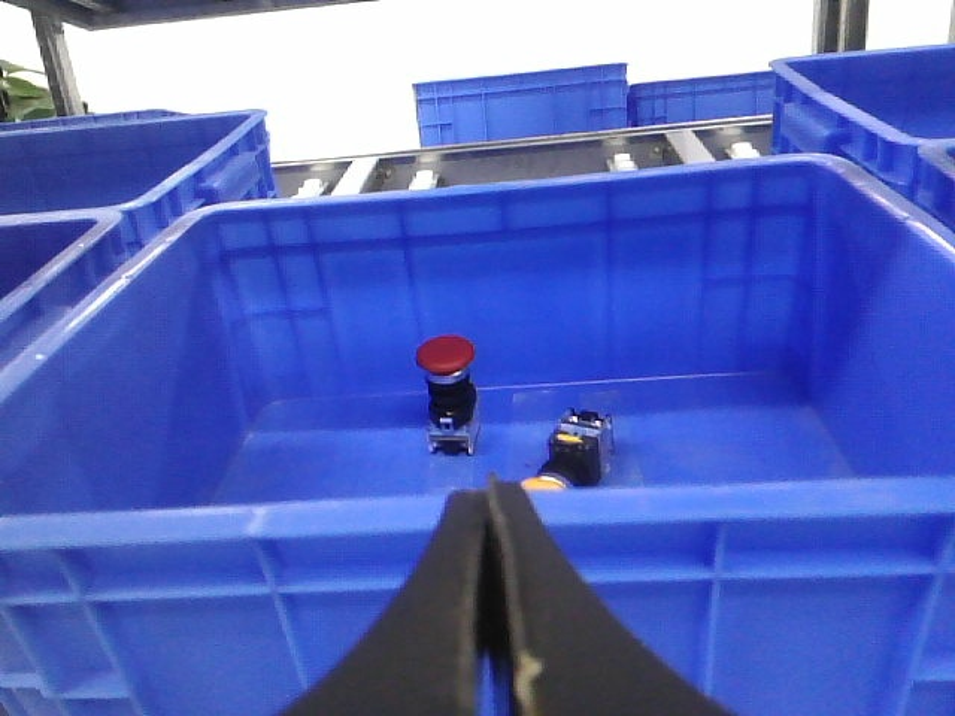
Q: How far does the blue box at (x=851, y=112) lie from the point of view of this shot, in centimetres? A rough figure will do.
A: Approximately 55 centimetres.
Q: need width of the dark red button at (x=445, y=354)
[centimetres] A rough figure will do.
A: Approximately 4 centimetres.
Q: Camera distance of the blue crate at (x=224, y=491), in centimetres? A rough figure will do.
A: Approximately 48 centimetres.
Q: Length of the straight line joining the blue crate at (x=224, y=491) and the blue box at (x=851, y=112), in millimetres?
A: Approximately 524 millimetres.
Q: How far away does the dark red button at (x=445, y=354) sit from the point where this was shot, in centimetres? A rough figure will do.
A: Approximately 46 centimetres.
